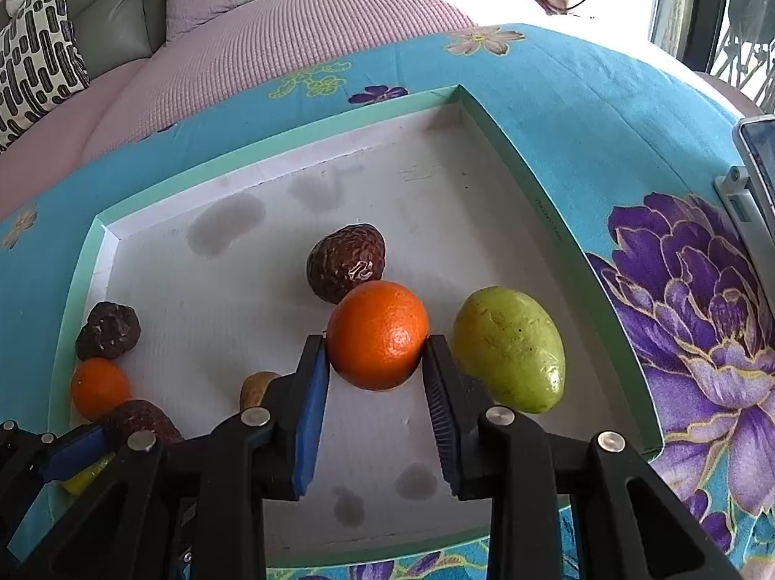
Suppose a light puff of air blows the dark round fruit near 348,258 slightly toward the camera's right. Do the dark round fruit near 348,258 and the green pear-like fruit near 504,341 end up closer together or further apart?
closer together
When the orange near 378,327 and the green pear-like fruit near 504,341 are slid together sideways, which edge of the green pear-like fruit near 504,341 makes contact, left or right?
left
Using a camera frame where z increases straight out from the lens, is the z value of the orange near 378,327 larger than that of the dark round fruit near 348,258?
no
